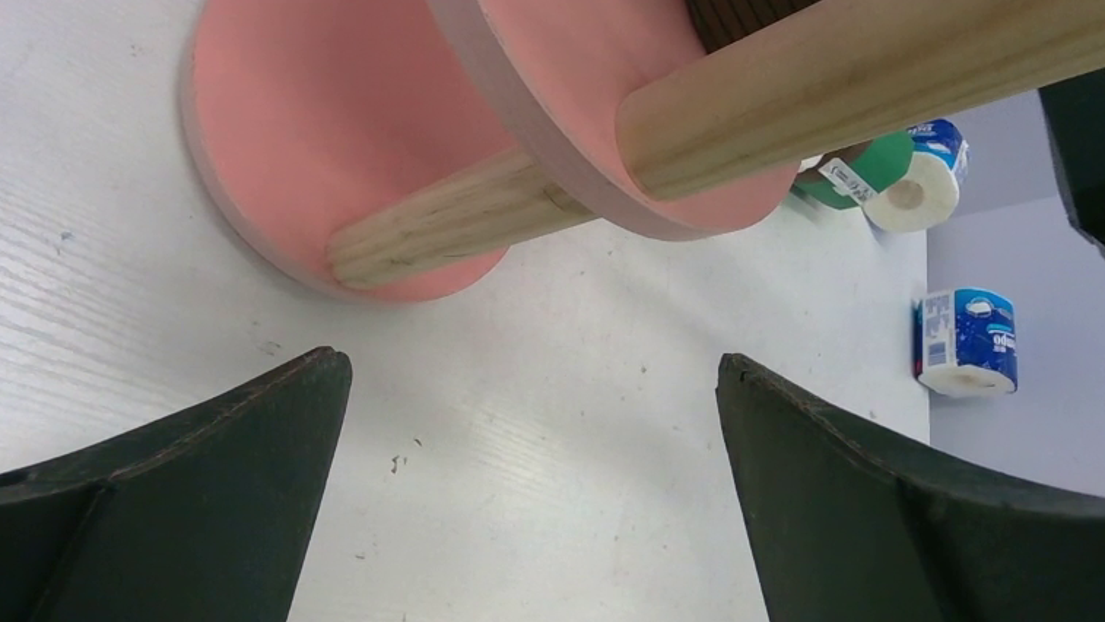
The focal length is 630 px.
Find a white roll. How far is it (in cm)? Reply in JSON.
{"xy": [913, 206], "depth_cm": 74.2}
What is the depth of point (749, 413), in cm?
12.5
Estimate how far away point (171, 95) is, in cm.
26.7
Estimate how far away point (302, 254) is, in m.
0.27
